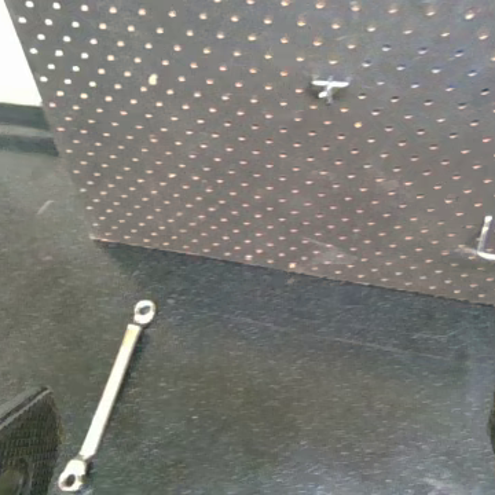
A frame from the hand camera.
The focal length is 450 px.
What forward advance puts the fingertips level with the slim wrench at pixel x=113, y=396 in mm? A rough figure will do.
That'd be 248 mm.

Checking alignment with the slim wrench at pixel x=113, y=396: does the arm go left or right?
It's left for the slim wrench at pixel x=113, y=396.

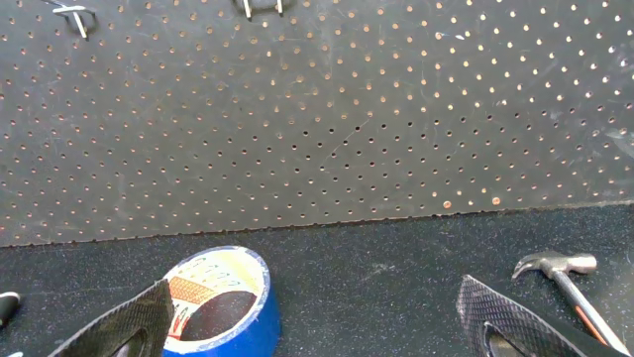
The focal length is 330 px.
What forward advance puts the fingertips level with the hammer in mm? A rough figure will do.
That'd be 120 mm.

Checking alignment with the tape: does the arm go left or right?
It's left for the tape.

